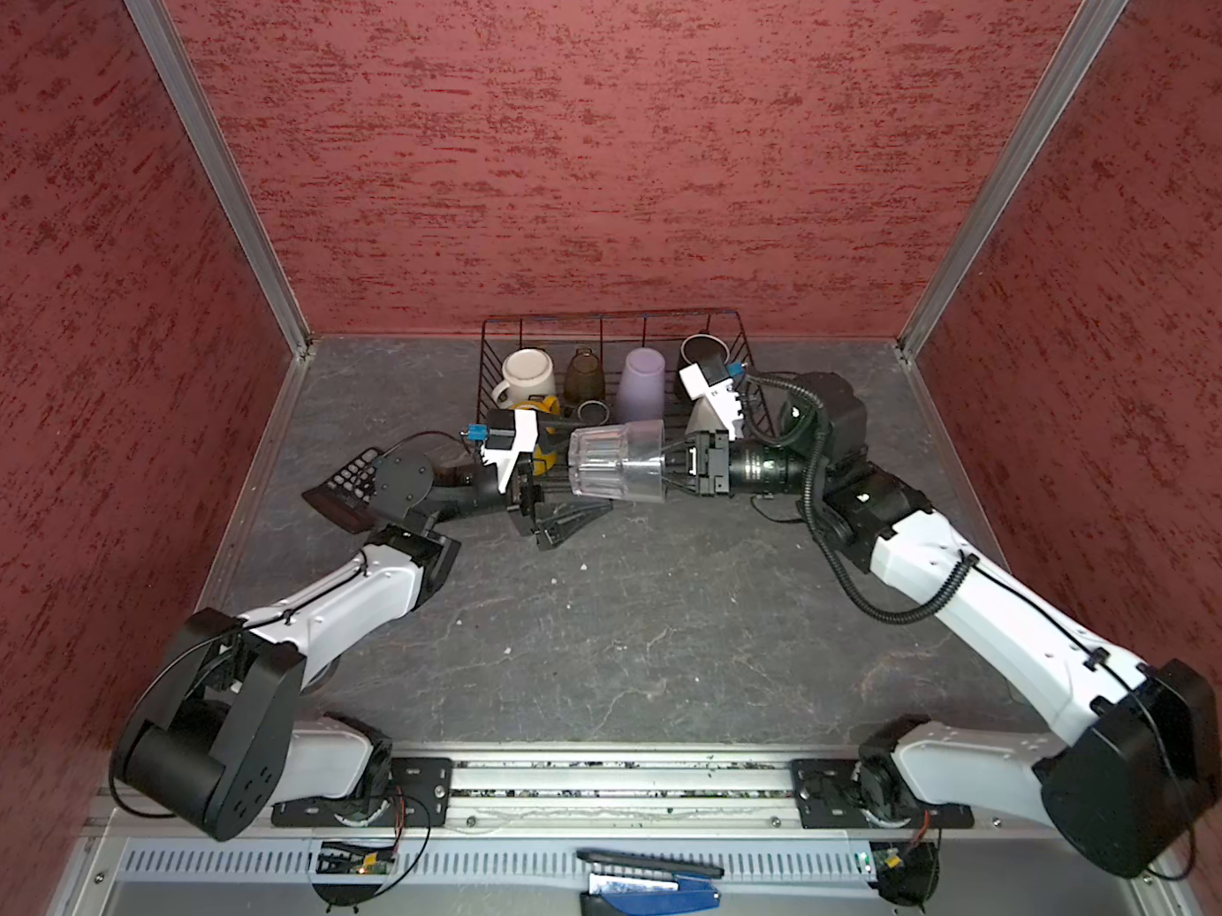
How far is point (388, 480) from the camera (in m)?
0.599
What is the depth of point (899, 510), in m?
0.570
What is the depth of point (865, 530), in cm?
55.7
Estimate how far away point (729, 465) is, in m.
0.613
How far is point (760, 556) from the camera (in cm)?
95.8
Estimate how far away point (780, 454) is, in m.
0.638
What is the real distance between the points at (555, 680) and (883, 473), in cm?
49.8
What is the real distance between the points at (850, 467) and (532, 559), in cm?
50.9
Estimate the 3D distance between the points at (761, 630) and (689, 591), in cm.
10.9
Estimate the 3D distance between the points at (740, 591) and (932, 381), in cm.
64.2
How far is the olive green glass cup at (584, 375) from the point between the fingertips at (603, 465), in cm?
39.6
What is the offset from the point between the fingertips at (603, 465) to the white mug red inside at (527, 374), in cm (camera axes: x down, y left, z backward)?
-11.1, 11.1, -37.2
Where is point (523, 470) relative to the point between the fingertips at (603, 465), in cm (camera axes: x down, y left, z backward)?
0.5, 8.4, 1.0
